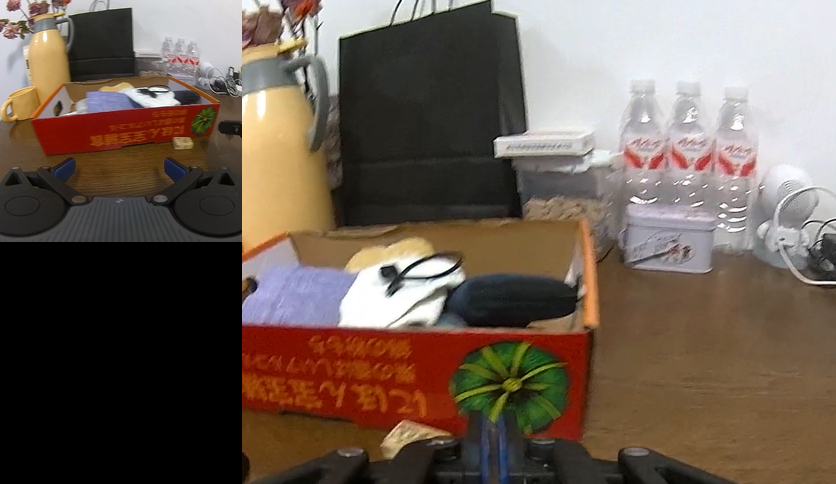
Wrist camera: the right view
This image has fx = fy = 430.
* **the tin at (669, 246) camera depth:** 47 cm
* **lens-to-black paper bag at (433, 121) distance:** 52 cm
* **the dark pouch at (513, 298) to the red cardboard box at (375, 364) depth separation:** 4 cm
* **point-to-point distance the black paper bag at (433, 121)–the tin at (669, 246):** 32 cm
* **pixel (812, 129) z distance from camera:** 51 cm
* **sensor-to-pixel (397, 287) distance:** 25 cm
